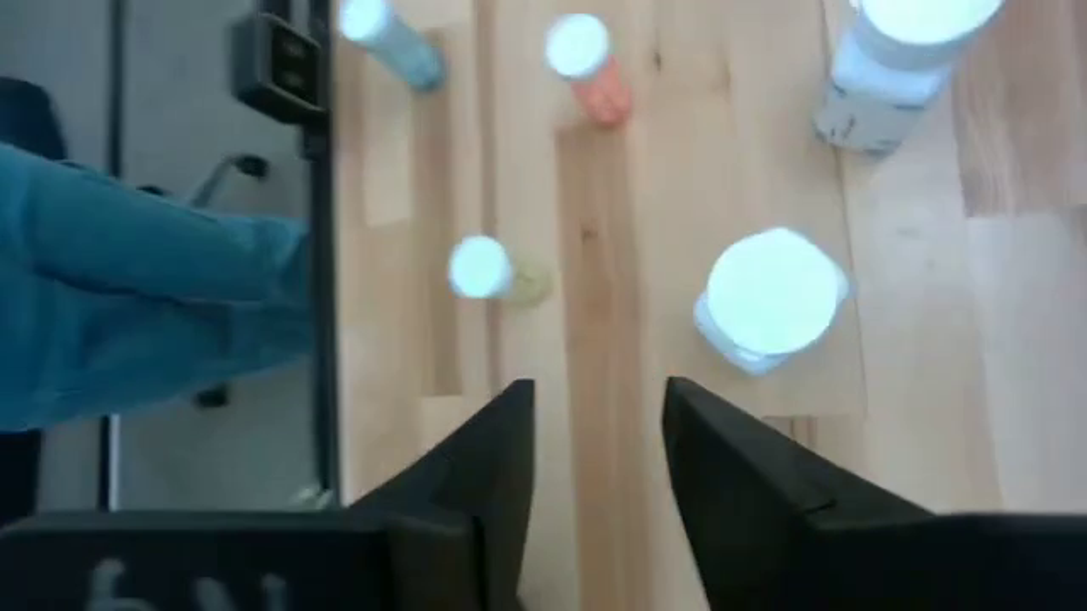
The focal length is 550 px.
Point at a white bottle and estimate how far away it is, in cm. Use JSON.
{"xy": [768, 304], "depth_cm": 17.1}
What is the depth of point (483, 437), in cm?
7.7
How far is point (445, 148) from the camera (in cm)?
31.2
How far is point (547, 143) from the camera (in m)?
0.291
